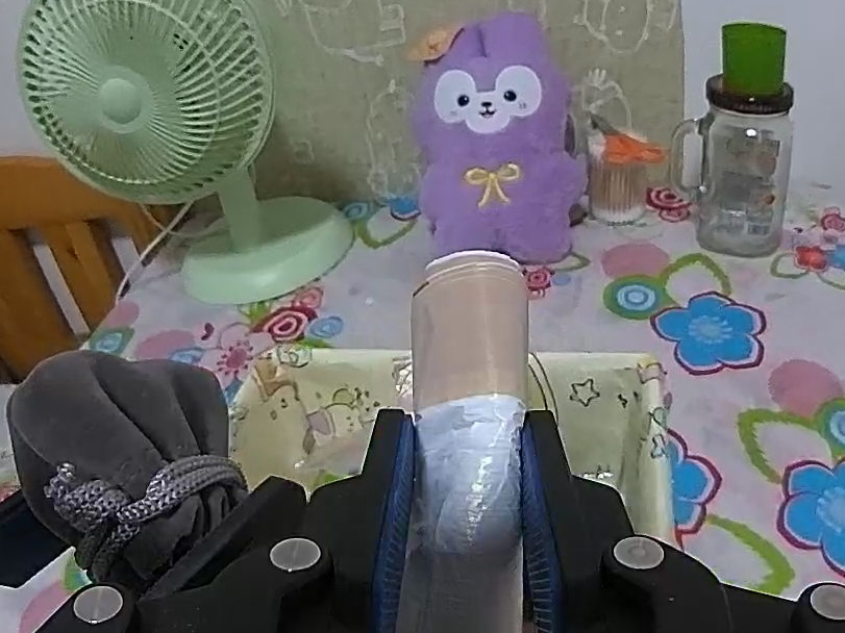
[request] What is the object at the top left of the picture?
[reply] It is a light green electric fan on a round base.
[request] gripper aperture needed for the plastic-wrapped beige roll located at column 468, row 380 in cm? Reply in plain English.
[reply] I'd say 2.5 cm.
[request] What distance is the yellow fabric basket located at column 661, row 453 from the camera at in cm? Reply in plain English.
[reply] Depth: 23.2 cm.
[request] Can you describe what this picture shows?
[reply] A black gripper holds a beige and white cylinder over a pale yellow basket on a flowery tablecloth, with a fan, a purple plush toy, a clear jar and a grey drawstring pouch around it.
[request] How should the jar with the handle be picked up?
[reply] Grip it gently and keep it upright, since it looks like glass and could break.
